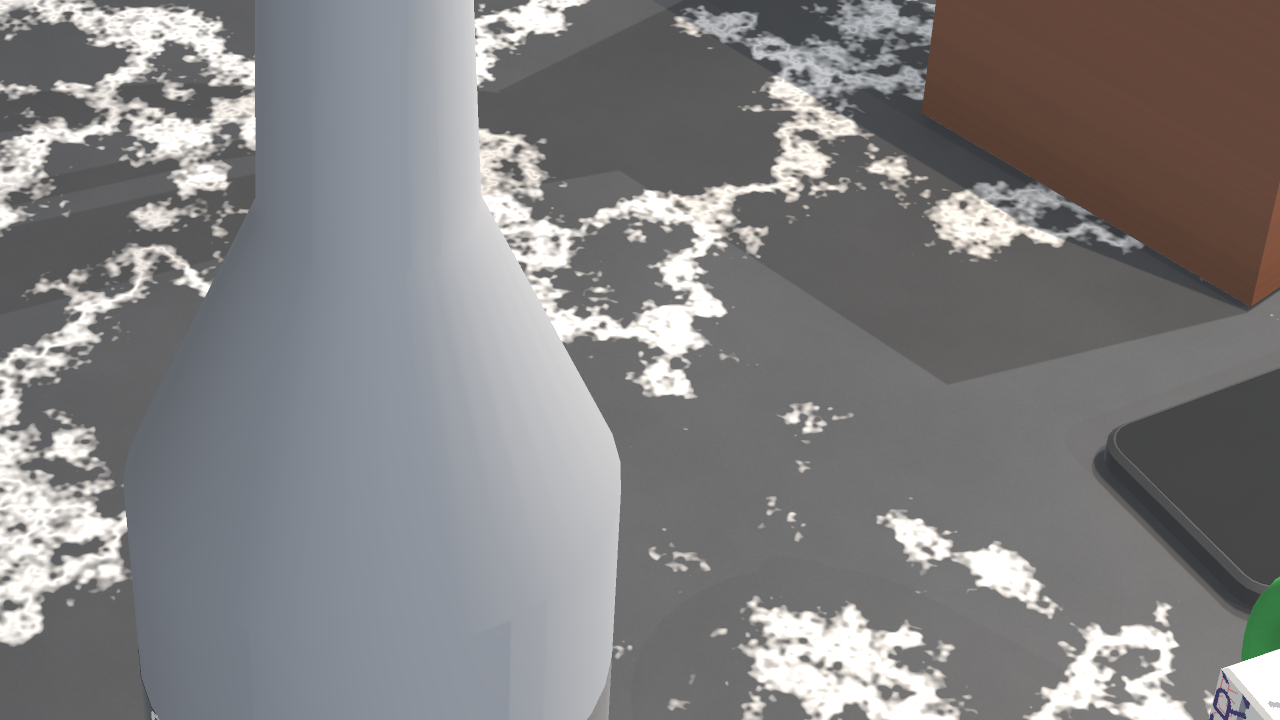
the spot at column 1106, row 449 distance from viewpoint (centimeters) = 73
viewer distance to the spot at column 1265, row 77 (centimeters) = 74
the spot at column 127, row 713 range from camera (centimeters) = 65
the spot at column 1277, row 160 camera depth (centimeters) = 75
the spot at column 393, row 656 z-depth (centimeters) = 41
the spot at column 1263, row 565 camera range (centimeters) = 69
